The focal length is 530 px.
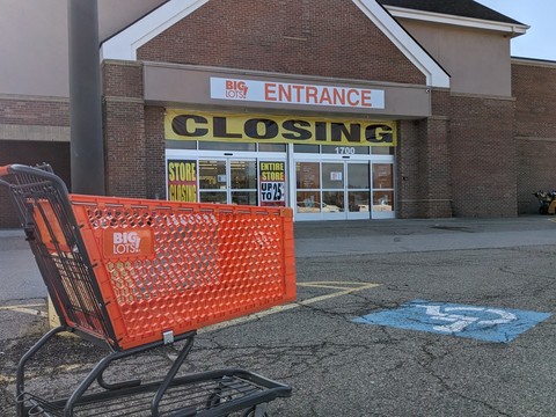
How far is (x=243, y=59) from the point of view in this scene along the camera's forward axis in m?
17.9

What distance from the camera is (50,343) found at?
5.09 meters

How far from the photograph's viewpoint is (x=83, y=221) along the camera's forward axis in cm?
267

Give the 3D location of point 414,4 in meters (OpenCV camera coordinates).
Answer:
(5.91, -8.87, 22.89)

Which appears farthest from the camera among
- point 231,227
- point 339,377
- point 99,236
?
point 339,377

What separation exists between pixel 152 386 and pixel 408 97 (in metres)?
18.5

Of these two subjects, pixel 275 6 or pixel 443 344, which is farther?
pixel 275 6

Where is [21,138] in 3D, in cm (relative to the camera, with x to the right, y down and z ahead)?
(-811, -222, 1712)

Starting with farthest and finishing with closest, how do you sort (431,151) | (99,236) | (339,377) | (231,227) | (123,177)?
1. (431,151)
2. (123,177)
3. (339,377)
4. (231,227)
5. (99,236)

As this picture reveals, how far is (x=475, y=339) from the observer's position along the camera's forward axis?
16.1ft

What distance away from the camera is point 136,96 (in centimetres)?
1663

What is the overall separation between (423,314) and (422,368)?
5.79 ft

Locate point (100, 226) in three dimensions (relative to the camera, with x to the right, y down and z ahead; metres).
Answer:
(-0.92, 0.09, 2.78)

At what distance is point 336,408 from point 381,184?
59.8 ft

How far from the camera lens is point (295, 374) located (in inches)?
163

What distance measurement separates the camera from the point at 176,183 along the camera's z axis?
1804 centimetres

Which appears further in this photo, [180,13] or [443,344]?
[180,13]

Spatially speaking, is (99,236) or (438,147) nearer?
(99,236)

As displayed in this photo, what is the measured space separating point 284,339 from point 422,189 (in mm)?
16853

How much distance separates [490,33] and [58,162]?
59.6 feet

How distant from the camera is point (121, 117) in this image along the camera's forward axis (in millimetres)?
16475

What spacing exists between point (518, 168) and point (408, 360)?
23572 millimetres

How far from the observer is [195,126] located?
18.3 m
